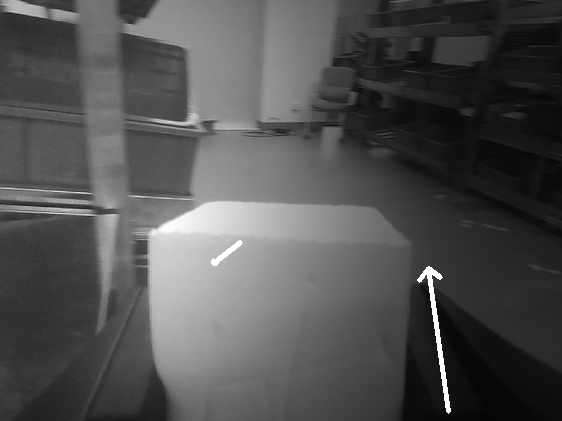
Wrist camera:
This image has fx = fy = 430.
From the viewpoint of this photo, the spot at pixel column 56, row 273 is 60.0 cm away.
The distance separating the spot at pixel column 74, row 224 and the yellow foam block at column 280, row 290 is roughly 75.2 cm.
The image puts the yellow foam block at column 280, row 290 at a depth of 7.8 cm.
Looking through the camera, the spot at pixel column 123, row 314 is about 9.6 cm away.
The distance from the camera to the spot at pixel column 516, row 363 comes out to 7.5 cm.
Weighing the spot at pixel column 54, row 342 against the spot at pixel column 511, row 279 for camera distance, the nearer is the spot at pixel column 54, row 342.
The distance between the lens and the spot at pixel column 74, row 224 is 74.5 cm.
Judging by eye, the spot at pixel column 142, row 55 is 128.6 cm from the camera.
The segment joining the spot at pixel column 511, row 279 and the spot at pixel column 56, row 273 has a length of 227.8 cm.
